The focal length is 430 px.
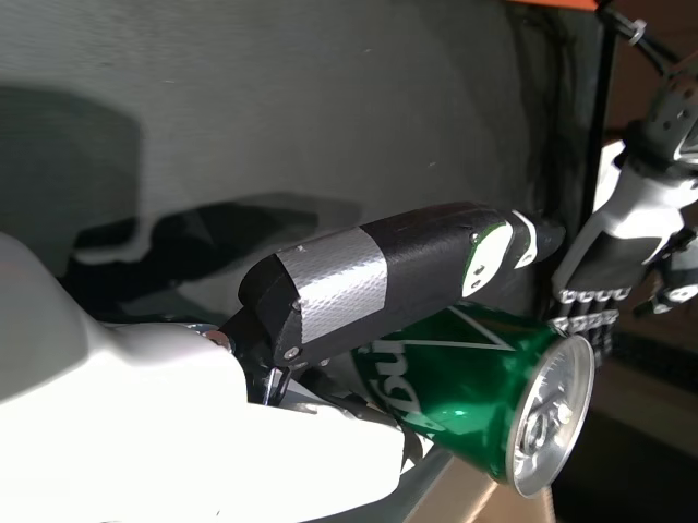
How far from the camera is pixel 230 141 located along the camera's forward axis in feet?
0.59

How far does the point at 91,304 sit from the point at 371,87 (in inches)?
6.44

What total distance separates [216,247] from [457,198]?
0.18 metres

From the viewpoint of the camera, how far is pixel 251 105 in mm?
181

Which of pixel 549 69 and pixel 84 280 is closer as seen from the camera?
pixel 84 280

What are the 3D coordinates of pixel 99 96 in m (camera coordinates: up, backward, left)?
(0.057, -0.145, 0.086)

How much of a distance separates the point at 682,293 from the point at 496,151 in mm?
217

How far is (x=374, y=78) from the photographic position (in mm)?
221

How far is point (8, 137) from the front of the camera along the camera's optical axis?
0.433 ft

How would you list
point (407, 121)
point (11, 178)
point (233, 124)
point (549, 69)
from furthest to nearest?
point (549, 69) > point (407, 121) > point (233, 124) > point (11, 178)

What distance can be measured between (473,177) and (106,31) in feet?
0.76

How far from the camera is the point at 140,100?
153 mm

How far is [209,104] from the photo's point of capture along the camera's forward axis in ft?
0.56

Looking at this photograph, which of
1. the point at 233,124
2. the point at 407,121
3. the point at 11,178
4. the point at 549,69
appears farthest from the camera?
the point at 549,69

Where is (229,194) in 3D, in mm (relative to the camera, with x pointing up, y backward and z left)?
(30, -185, 53)

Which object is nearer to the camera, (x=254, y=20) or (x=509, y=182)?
(x=254, y=20)

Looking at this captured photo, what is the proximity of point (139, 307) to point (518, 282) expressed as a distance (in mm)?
324

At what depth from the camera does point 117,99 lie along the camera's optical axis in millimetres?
148

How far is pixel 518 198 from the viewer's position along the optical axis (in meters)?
0.35

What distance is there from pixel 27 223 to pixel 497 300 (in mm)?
333

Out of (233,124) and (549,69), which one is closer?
(233,124)

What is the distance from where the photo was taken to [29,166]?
0.450ft

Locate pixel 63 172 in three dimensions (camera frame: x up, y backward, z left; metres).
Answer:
(0.031, -0.144, 0.098)
